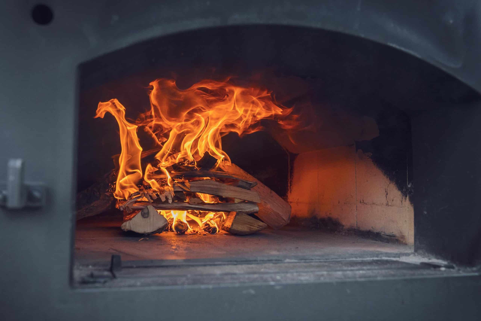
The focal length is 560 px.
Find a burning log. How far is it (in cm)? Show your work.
Location: (201, 206)
Opposite edges: (131, 206), (258, 208)
Apparent size = sqrt((258 - 131)**2 + (208 - 206)**2) = 127 px
Actual size ~ 28.7 cm
Distance from the camera = focal length * actual size / apparent size = 560 * 28.7 / 127 = 126.6 cm
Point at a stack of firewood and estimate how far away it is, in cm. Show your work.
Location: (185, 198)
Opposite edges: (78, 204), (287, 203)
Apparent size = sqrt((287 - 78)**2 + (204 - 203)**2) = 209 px
Actual size ~ 48.0 cm
Distance from the camera = focal length * actual size / apparent size = 560 * 48.0 / 209 = 128.6 cm
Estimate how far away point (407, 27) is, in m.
0.925
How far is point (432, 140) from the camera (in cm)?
103.0
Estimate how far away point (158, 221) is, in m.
1.215
